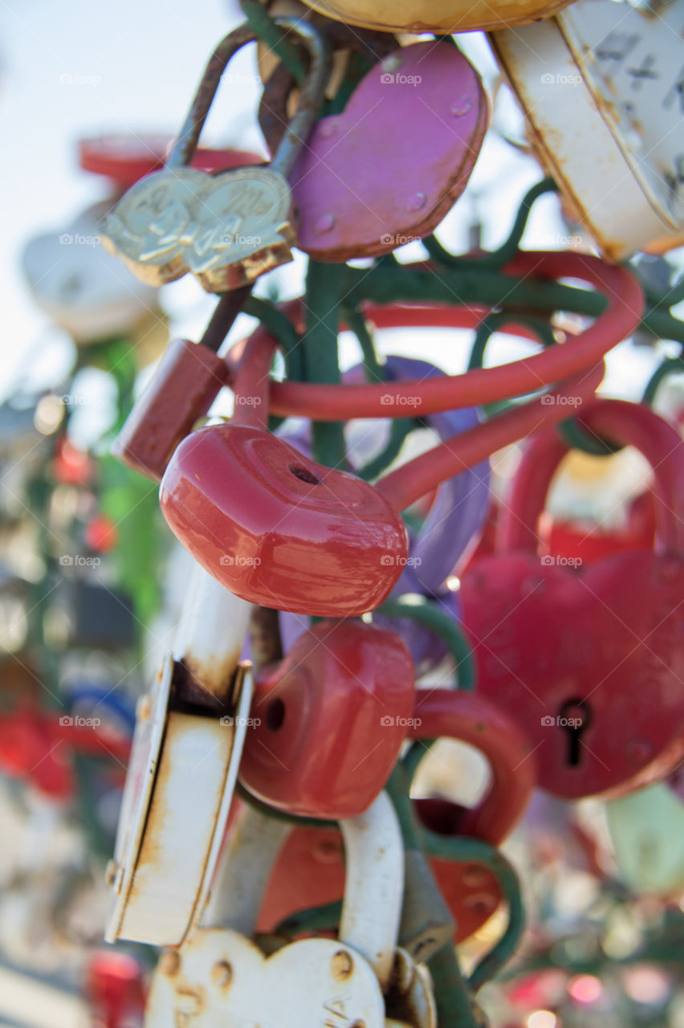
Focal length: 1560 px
camera distance difference the red heart lock near [487, 821] vs the heart-shaped padlock near [313, 503] - 11 centimetres
the brass padlock near [223, 201] camera depth - 41 centimetres
camera range to the white padlock near [183, 773] - 40 centimetres
the purple heart padlock near [434, 531] depth estimate - 51 centimetres
the red padlock near [383, 397] z distance from camera - 42 centimetres
